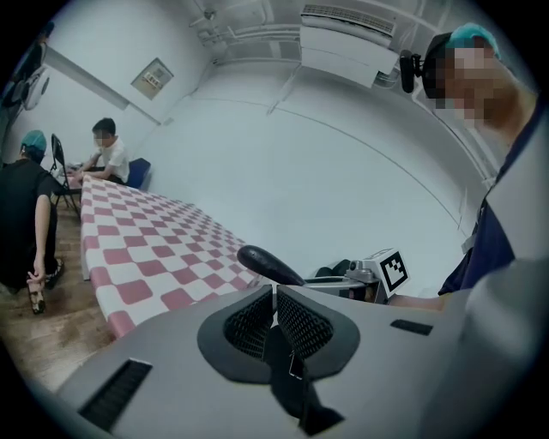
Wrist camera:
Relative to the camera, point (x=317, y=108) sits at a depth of 1110 mm.
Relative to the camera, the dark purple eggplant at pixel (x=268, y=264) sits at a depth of 218 mm.
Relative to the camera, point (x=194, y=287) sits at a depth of 352 mm.
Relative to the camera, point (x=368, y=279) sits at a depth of 170 mm.
